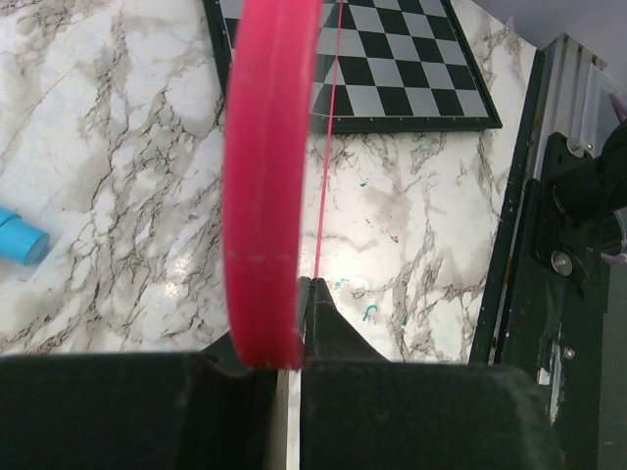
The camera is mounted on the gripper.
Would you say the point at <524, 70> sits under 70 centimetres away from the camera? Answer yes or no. yes
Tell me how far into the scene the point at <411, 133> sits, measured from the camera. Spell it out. forty-two centimetres
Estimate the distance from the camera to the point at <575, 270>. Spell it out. forty-three centimetres
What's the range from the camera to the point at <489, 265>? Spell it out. forty centimetres
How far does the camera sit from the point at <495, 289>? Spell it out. thirty-nine centimetres
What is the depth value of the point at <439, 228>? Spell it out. thirty-nine centimetres
